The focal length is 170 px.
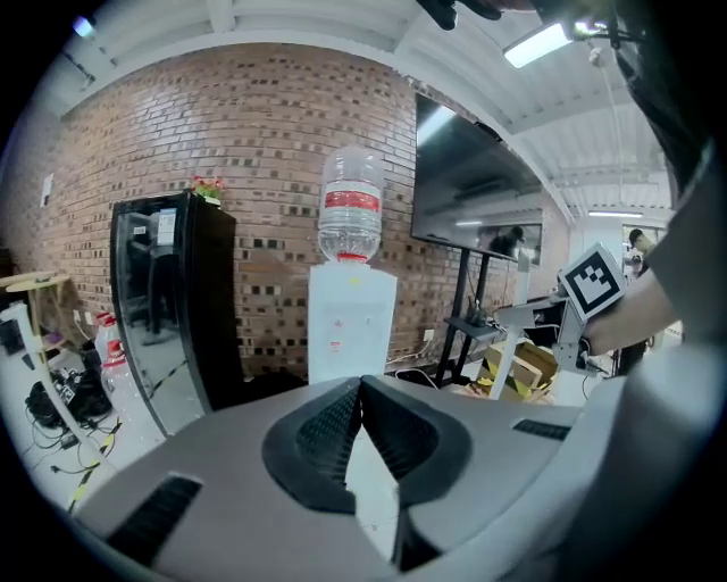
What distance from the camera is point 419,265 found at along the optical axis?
3.835ft

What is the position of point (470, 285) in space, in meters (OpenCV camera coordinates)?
(0.927, -0.030, 1.376)

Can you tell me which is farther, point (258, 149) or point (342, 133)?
point (342, 133)

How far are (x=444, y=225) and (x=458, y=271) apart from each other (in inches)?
29.84

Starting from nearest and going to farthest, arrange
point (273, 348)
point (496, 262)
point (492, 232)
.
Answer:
point (492, 232), point (273, 348), point (496, 262)

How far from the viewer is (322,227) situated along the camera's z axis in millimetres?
639

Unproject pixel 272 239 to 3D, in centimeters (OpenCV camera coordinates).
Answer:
(-50.1, -26.8, 82.9)

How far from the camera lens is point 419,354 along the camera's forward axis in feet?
4.407

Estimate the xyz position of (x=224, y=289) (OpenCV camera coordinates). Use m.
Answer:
(-0.680, 0.000, 0.686)

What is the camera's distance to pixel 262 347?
0.916 metres

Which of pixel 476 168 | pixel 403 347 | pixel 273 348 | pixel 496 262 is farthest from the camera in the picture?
pixel 496 262

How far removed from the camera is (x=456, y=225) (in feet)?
2.336

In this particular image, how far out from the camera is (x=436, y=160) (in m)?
0.619

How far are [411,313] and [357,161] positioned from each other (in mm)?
1006

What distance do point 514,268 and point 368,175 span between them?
2.069m

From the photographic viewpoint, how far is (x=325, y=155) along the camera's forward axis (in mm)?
823

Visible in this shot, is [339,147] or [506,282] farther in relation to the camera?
[506,282]

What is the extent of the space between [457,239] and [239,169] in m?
1.185

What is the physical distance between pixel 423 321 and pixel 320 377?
91.5cm

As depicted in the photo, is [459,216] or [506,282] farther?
[506,282]

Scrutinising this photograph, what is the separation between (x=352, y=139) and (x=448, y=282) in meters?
1.223

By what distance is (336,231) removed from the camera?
24.13 inches

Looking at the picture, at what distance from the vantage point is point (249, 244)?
794 millimetres
